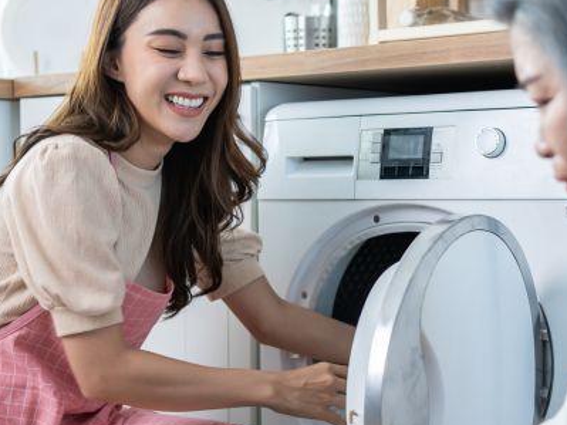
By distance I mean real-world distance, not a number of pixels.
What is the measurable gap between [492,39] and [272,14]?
48.1 inches

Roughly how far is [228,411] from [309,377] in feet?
1.64

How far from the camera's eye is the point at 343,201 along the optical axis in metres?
1.77

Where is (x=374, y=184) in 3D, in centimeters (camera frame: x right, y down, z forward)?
(14, -4, 171)

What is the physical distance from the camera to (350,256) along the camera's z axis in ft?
6.09

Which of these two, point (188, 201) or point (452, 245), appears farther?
point (188, 201)

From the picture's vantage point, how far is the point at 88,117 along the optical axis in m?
1.58

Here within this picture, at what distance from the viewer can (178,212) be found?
167 cm

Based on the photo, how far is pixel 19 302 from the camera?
158 centimetres

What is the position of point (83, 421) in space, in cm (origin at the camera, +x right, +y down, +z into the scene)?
(-29, 30, 163)

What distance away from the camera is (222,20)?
5.31 ft

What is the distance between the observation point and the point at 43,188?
4.80 feet

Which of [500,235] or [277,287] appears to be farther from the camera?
[277,287]

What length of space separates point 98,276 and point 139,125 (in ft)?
0.87

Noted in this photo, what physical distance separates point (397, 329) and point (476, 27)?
68cm

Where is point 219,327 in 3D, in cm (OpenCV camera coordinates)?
(-11, 20, 198)

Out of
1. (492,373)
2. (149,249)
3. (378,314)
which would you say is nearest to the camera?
(378,314)

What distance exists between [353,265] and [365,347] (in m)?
0.66

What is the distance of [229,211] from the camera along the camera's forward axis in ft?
5.65

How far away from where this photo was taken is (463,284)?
1.34 metres

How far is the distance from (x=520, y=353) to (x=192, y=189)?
549 mm

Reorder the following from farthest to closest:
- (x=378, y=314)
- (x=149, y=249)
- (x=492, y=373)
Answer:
1. (x=149, y=249)
2. (x=492, y=373)
3. (x=378, y=314)

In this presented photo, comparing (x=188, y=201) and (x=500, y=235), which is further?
(x=188, y=201)
